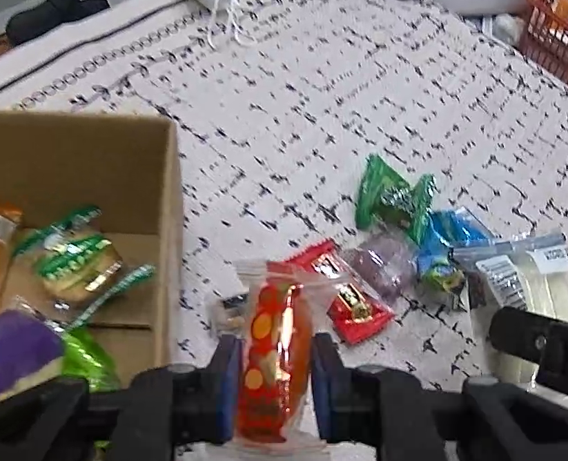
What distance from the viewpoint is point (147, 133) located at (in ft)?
0.88

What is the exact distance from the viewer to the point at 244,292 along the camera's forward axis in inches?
12.52

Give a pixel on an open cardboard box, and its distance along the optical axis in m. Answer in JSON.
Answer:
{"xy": [145, 206], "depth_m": 0.308}

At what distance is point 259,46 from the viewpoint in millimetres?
466

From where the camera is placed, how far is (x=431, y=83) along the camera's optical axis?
0.47 m

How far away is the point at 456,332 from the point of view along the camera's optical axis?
0.32 meters

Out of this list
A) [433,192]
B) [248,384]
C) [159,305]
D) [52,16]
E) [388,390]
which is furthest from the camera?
[52,16]

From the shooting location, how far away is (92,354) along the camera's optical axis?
0.24 meters

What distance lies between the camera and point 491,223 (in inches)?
15.03

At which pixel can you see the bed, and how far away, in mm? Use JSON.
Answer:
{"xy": [421, 96], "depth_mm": 457}

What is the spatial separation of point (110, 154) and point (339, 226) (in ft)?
0.54

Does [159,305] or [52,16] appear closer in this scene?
[159,305]

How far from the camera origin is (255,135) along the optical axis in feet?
1.30

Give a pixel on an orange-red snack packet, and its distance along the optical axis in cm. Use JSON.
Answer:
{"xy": [272, 358], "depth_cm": 13.9}

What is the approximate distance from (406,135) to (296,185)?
11.4 cm

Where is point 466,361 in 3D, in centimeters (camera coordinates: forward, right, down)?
(30.2, 11.5, 8.3)

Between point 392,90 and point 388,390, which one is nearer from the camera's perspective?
point 388,390

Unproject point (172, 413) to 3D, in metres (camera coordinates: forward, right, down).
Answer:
(0.086, -0.020, 0.033)

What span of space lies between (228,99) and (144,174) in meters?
0.15

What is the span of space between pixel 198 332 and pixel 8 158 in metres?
0.15
